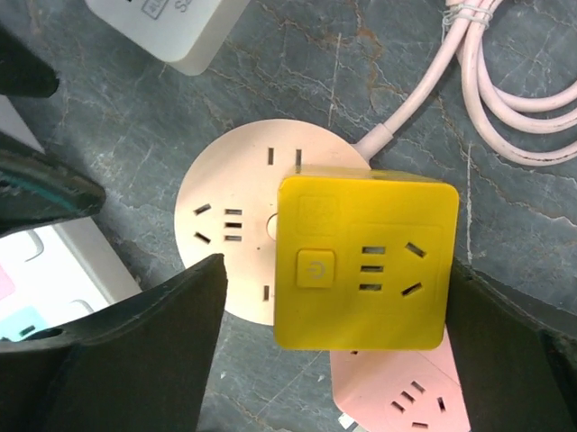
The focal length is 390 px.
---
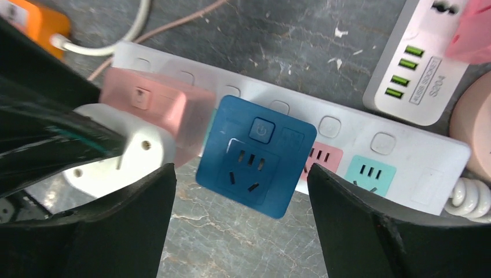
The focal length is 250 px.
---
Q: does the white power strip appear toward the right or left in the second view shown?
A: Right.
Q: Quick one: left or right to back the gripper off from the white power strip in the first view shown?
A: Right.
